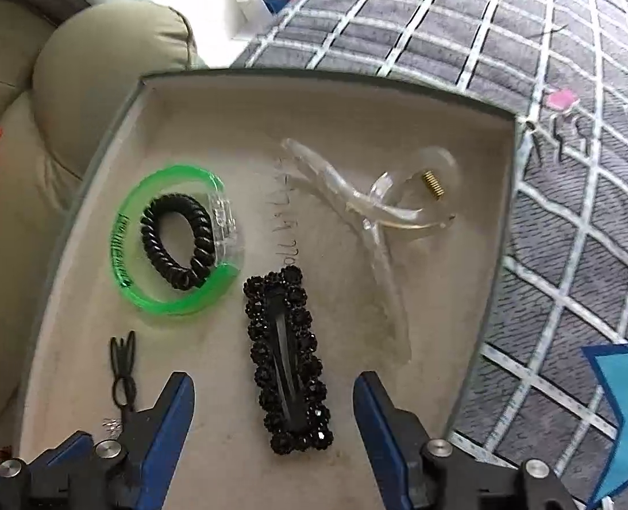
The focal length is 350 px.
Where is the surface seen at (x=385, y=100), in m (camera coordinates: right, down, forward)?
(0.034, -0.072, 0.150)

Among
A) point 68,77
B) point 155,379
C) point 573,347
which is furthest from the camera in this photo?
point 68,77

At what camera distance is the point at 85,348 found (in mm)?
178

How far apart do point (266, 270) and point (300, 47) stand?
14.9 centimetres

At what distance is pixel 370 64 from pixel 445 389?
178mm

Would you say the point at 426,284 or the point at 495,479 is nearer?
the point at 495,479

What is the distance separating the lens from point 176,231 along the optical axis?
179mm

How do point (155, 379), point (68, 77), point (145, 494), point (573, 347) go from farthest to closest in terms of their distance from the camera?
1. point (68, 77)
2. point (155, 379)
3. point (573, 347)
4. point (145, 494)

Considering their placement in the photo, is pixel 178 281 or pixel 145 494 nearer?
pixel 145 494

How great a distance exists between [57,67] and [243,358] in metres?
0.572

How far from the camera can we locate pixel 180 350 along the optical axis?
0.163 m

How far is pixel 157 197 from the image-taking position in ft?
0.595

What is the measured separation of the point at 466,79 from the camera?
17.3 centimetres

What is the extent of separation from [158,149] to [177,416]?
0.168m

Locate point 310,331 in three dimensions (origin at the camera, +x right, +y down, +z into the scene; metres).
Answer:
(-0.001, 0.032, 0.147)

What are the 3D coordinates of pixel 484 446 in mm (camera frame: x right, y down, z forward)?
(78, 81, 126)

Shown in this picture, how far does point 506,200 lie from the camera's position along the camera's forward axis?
4.82 inches

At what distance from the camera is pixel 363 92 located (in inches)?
5.99

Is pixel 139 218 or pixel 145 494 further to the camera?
pixel 139 218

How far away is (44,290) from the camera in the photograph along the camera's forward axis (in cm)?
16.2

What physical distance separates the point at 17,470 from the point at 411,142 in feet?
0.624

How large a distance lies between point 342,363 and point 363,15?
221 millimetres

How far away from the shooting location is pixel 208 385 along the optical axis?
0.156 metres
